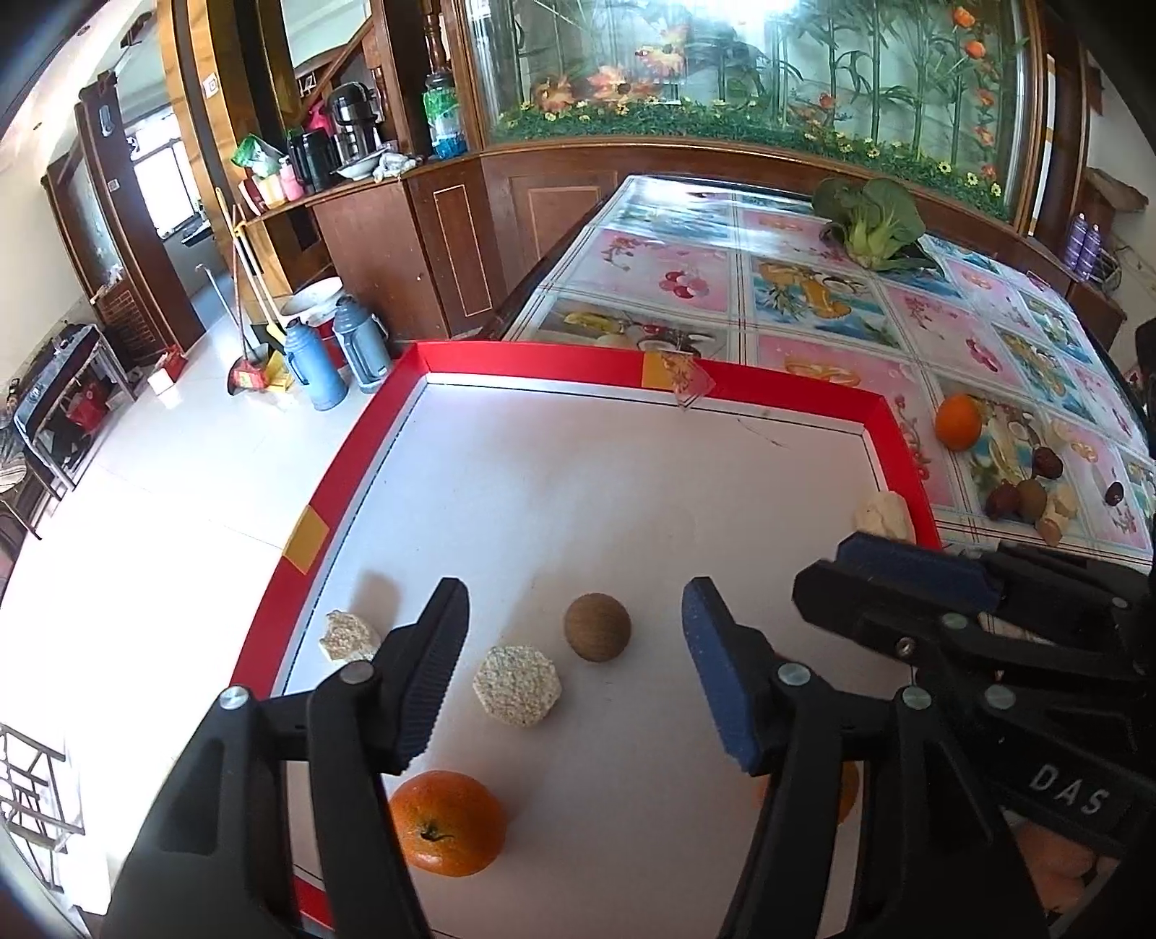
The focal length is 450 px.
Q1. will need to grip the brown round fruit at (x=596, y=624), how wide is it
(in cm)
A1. I'd put it at 2.2 cm.

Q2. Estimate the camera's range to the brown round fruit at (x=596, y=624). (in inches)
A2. 5.2 in from the camera.

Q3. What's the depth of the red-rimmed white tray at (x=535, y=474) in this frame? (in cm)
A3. Close to 19.7 cm.

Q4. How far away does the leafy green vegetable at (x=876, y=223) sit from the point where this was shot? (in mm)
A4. The camera is 309 mm from the leafy green vegetable at (x=876, y=223).

